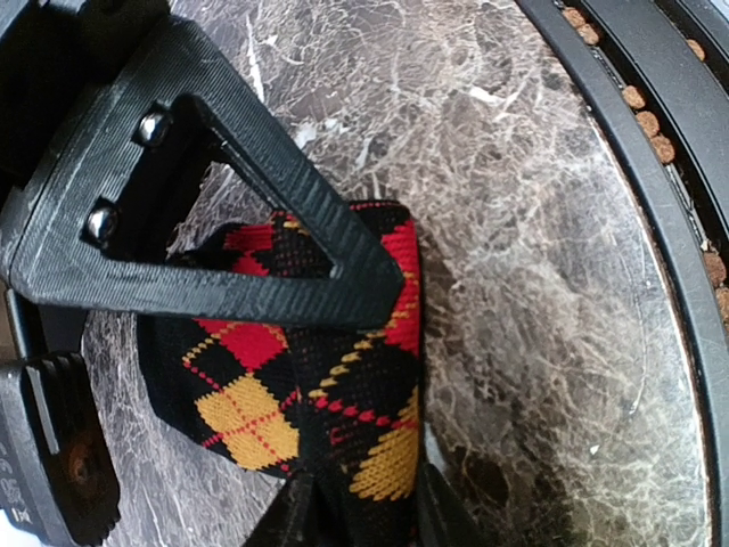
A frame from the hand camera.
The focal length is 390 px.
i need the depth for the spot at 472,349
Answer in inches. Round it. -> Around 4 inches.
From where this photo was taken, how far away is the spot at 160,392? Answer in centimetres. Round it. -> Around 15 centimetres.
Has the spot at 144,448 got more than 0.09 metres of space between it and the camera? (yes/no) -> Yes.
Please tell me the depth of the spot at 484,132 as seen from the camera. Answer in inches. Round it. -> Around 4 inches.
